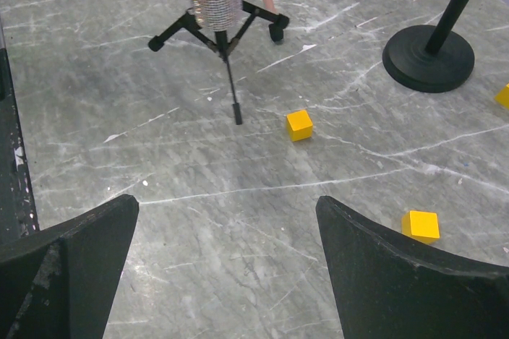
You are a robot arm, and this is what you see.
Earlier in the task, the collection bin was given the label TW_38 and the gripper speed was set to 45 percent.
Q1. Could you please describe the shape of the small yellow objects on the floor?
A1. They are shaped like small cubes.

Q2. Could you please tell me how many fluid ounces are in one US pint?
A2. 16 US fluid ounces.

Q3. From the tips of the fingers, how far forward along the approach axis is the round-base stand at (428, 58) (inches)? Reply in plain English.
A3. Roughly 11.1 in ahead of the tips.

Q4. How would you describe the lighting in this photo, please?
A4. Fairly even and moderately bright.

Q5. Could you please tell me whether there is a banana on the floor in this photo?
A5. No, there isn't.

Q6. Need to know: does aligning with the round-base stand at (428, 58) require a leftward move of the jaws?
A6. no

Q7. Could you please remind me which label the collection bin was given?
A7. The collection bin was given the label TW_38.

